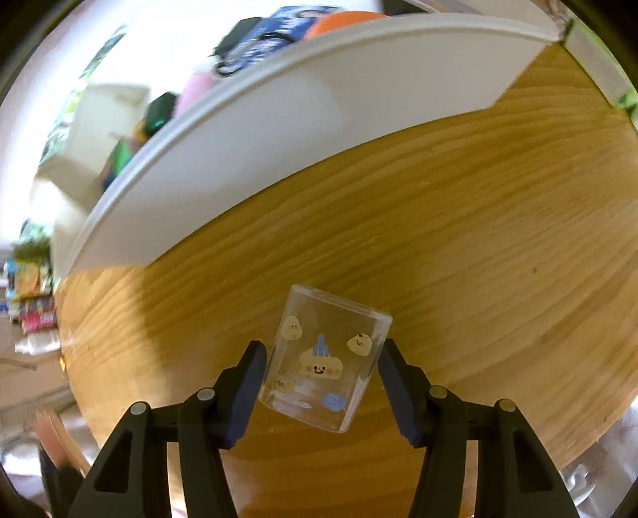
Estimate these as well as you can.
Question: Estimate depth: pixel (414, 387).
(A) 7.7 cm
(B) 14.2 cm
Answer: (A) 7.7 cm

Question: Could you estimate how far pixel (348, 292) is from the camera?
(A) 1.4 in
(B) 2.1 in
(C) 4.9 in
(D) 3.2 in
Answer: (C) 4.9 in

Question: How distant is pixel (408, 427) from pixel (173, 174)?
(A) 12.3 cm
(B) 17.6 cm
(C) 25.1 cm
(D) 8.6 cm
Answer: (A) 12.3 cm

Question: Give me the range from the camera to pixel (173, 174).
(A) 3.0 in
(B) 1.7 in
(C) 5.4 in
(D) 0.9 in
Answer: (A) 3.0 in

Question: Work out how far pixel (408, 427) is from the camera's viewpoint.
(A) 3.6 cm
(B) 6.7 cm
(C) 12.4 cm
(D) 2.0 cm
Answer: (B) 6.7 cm

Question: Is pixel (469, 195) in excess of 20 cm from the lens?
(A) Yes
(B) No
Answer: (B) No

